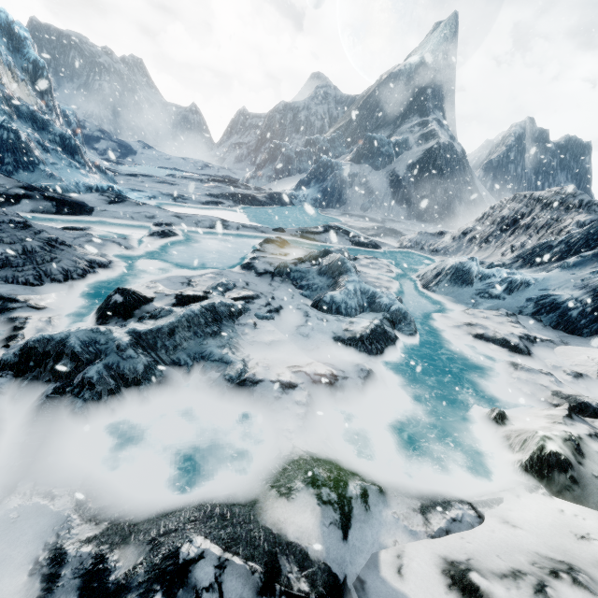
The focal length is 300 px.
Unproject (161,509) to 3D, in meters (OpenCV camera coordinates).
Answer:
(-1.42, 2.17, 3.08)

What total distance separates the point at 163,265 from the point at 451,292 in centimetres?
1032

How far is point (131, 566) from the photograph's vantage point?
2350 mm

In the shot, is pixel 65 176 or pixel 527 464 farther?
pixel 65 176

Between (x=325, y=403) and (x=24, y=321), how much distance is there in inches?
219

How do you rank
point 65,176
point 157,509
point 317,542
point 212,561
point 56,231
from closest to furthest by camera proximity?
point 212,561 → point 317,542 → point 157,509 → point 56,231 → point 65,176

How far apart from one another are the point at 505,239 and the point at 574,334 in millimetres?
9796

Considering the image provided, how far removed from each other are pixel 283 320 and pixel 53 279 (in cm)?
550

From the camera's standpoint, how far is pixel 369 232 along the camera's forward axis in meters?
23.2

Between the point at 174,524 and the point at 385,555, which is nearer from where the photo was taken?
the point at 174,524

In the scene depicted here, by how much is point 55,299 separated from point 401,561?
25.0 feet

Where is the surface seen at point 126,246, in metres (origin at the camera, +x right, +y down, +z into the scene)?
(-5.91, -1.81, 10.26)

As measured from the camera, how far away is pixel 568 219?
15766 millimetres

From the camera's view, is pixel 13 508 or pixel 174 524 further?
pixel 13 508

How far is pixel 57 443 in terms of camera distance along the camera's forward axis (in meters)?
3.62

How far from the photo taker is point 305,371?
5398 mm

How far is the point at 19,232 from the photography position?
7.50m

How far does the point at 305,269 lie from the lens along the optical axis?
9.80 m

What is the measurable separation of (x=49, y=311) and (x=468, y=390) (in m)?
8.78

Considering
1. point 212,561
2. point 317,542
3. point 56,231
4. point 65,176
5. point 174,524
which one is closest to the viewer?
point 212,561

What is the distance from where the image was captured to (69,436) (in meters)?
3.75

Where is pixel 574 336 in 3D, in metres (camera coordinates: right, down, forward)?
(8.63, 1.19, 9.38)

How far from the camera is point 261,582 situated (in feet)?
7.68
